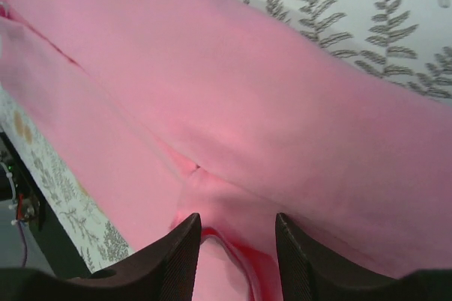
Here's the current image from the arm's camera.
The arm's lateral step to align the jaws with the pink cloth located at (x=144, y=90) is 2.7 in left.
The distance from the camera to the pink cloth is 8.4 in.
